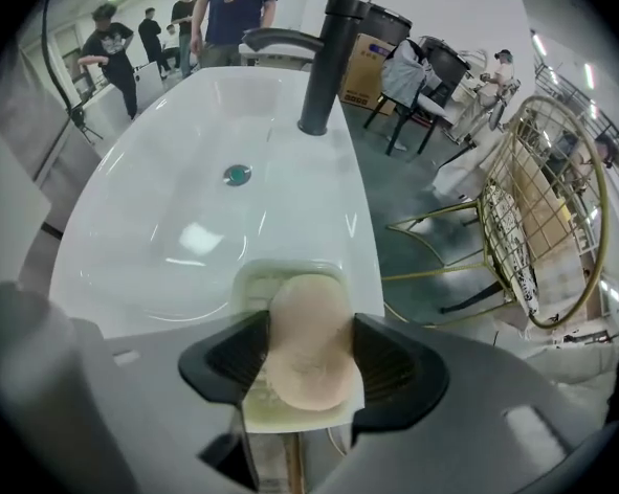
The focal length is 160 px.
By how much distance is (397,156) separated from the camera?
998mm

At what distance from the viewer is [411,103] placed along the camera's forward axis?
2.017ft

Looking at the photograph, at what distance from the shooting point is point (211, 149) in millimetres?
281

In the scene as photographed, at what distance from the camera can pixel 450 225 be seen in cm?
86.9

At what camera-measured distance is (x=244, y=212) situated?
26.2 cm

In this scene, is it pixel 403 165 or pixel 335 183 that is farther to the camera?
pixel 403 165

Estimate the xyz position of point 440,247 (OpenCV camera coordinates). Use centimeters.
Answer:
(78.2, 1.3, 78.2)

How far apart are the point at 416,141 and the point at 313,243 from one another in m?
1.786

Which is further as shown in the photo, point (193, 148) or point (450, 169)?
point (450, 169)

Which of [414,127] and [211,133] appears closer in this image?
[211,133]

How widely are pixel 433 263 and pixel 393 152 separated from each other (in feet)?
2.839

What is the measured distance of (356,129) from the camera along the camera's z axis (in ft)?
3.370

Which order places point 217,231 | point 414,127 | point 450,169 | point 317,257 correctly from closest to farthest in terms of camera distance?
point 317,257
point 217,231
point 450,169
point 414,127

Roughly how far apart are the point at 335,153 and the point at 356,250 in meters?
0.136

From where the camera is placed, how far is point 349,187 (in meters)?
0.172

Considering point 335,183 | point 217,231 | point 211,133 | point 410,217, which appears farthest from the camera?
point 410,217

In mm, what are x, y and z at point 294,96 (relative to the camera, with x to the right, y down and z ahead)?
(-31, -297, 236)

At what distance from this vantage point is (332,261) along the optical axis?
14.2 centimetres

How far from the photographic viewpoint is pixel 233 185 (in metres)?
0.274

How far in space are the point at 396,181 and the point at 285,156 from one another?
3.180 feet

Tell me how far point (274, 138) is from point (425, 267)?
0.883m

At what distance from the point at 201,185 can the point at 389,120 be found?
1.817 meters

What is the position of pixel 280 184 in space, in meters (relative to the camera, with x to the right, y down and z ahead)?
(-0.034, -0.071, 0.169)
